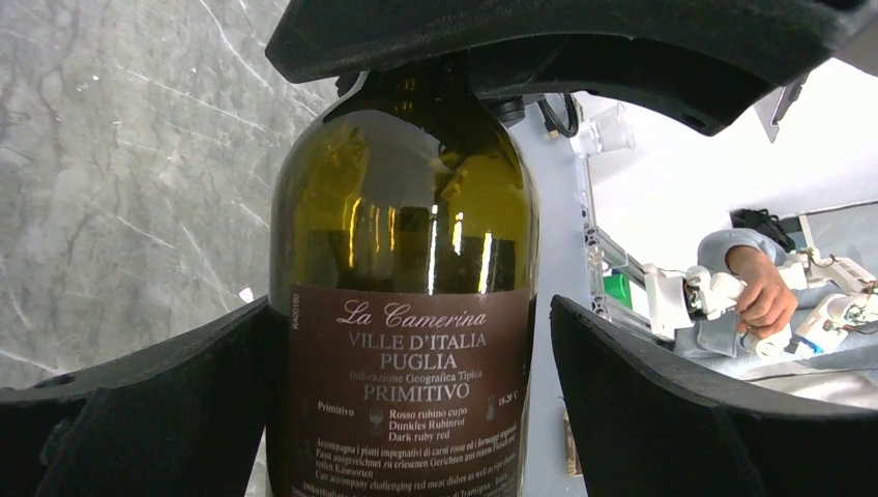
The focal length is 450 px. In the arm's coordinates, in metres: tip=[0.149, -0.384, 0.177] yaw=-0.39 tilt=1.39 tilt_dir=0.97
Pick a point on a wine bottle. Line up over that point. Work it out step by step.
Wine bottle: pixel (407, 217)
Where the gripper would land: (205, 356)
Gap right in the picture ≈ -0.047 m, ignoring height (the point only appears right of the landing spot because of the viewpoint)
Gap up in the picture ≈ 0.000 m
Picture right, in the arm's axes = (cos(yaw), sin(yaw)) = (cos(-0.39), sin(-0.39)) = (0.925, -0.380)
Picture up, in the arm's axes = (-sin(yaw), cos(yaw)) = (0.380, 0.925)
Move = gap right · picture right + gap up · picture up = -0.047 · (0.925, -0.380) + 0.000 · (0.380, 0.925) = (-0.043, 0.018) m
Target = tip + move = (0.149, -0.384) + (-0.043, 0.018) = (0.106, -0.366) m
Length of the move = √((-0.043)² + 0.018²) = 0.047 m
Lined up already (within 0.02 m)? 0.047 ≥ 0.02, so no
